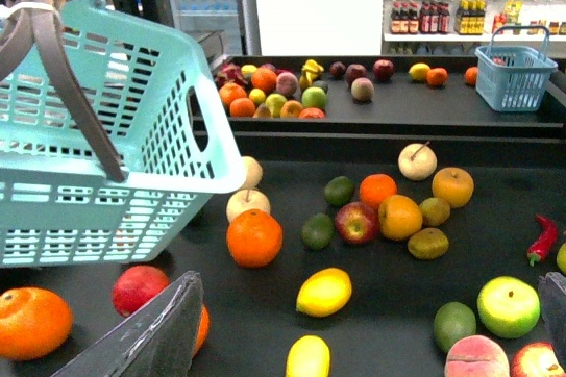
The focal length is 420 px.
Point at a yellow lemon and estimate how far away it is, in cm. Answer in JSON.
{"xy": [326, 292], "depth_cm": 60.6}
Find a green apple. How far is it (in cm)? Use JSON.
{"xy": [509, 305], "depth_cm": 56.9}
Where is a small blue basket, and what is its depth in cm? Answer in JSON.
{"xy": [515, 74], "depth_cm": 131.1}
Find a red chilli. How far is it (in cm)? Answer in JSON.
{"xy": [542, 239], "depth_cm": 75.5}
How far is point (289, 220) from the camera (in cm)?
83.5
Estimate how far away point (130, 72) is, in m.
0.55
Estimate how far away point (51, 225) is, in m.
0.38
